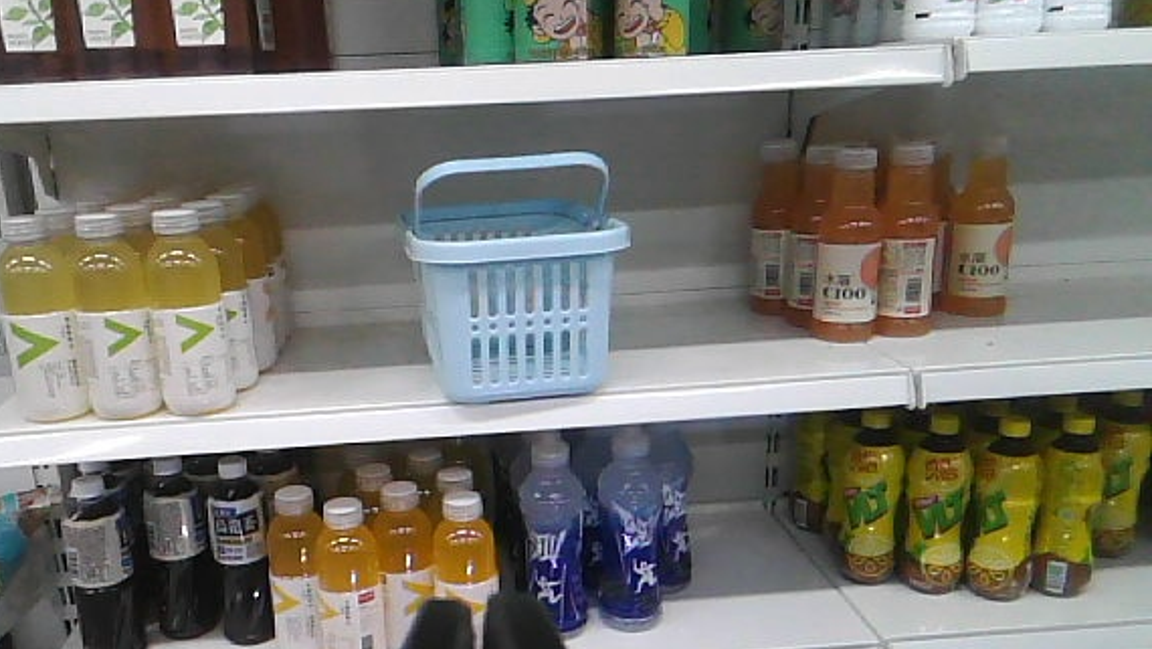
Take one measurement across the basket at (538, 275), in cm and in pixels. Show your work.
True size ≈ 16.8 cm
Edge pixels: (422, 284), (611, 270)
Size in the image = √((611 - 422)² + (284 - 270)²) = 190 px
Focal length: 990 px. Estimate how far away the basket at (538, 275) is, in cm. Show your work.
Distance = focal length × true size / size in the image = 990 × 16.8 / 190 = 87.5 cm
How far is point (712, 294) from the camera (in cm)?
126.8
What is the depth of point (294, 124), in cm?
117.2
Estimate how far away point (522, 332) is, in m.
0.890
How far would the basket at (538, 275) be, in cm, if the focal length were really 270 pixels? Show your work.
Distance = focal length × true size / size in the image = 270 × 16.8 / 190 = 23.9 cm
